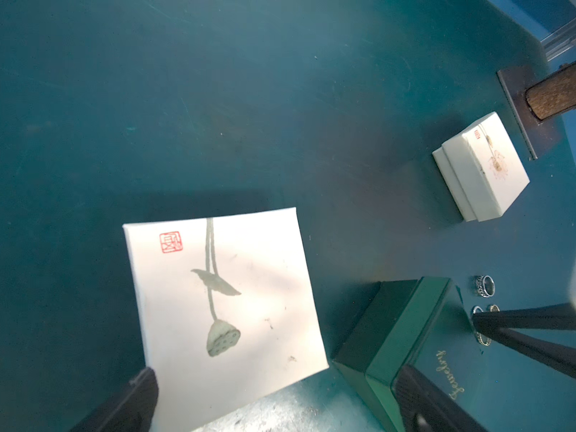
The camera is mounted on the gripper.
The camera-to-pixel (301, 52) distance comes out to 217 mm.
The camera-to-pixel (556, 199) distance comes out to 397 mm.
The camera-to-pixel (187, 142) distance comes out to 156 mm.
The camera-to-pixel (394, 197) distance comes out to 231 mm.
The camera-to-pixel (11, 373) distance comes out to 98 mm.
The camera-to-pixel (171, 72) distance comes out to 161 mm.
